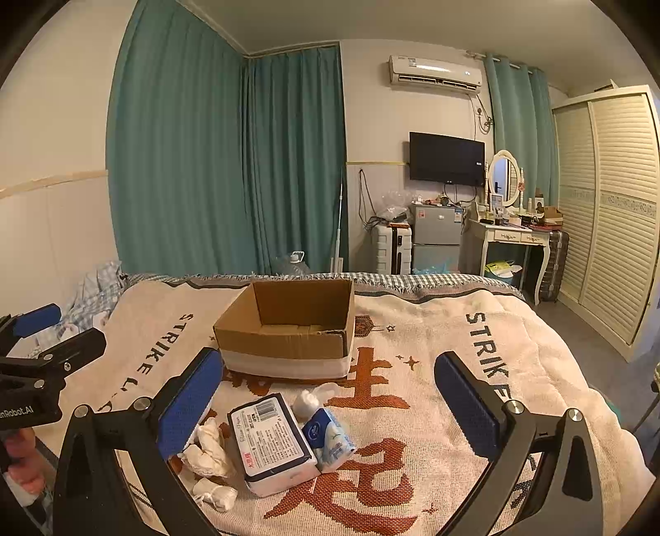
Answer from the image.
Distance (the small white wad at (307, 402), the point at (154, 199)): 131 cm
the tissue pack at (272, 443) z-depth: 22 cm
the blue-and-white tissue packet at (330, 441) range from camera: 24 cm
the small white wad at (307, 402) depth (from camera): 30 cm
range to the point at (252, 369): 38 cm
